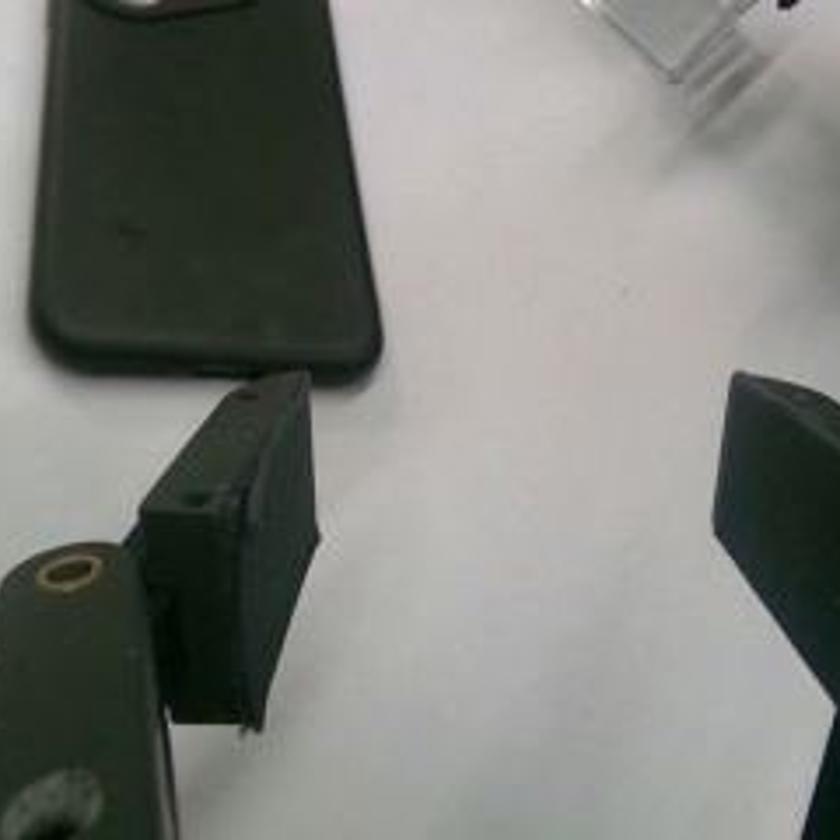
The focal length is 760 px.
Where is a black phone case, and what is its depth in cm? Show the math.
Location: (201, 250)
Edge pixels: (40, 189), (355, 189)
Size in the image = 355 - 40 = 315 px
Physical size ≈ 7.5 cm
Depth = focal length × physical size / size in the image = 760 × 7.5 / 315 = 18.1 cm
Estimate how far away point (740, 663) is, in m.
0.197
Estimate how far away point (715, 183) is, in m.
0.299
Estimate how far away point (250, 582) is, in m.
0.075
